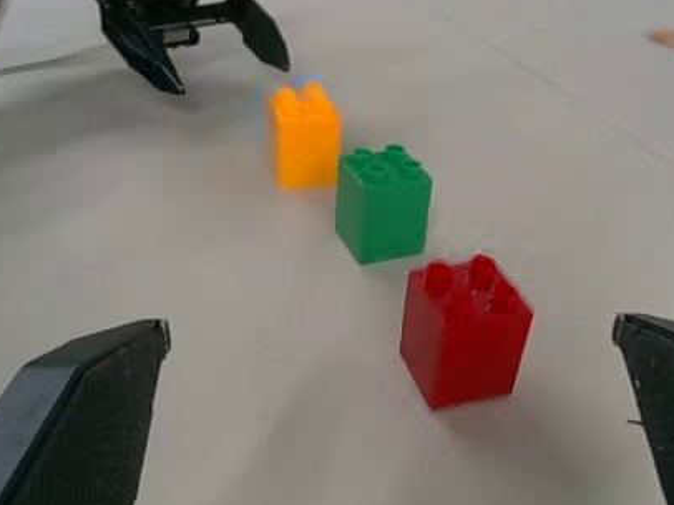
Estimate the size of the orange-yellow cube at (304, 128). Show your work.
Real span ≈ 4.9 cm
Edge pixels: (301, 89), (311, 187)
Span in the image = sqrt((311 - 301)^2 + (187 - 89)^2) = 99 px
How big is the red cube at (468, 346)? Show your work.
Real span ≈ 4.5 cm
Edge pixels: (453, 265), (479, 398)
Span in the image = sqrt((479 - 453)^2 + (398 - 265)^2) = 136 px
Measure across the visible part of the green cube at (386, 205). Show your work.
Real span ≈ 4.1 cm
Edge pixels: (337, 205), (429, 205)
Span in the image = 429 - 337 = 92 px
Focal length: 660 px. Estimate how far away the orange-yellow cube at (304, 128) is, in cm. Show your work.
Distance = focal length * real span / span in the image = 660 * 4.9 / 99 = 32.7 cm
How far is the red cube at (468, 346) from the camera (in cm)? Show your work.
Distance = focal length * real span / span in the image = 660 * 4.5 / 136 = 21.8 cm
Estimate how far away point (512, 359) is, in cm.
21.3
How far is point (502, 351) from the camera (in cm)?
21.0
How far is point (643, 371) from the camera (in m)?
0.096
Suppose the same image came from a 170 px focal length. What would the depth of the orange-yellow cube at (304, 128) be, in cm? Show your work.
Distance = focal length * real span / span in the image = 170 * 4.9 / 99 = 8.4 cm
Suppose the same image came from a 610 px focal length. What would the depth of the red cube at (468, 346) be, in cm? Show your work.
Distance = focal length * real span / span in the image = 610 * 4.5 / 136 = 20.2 cm
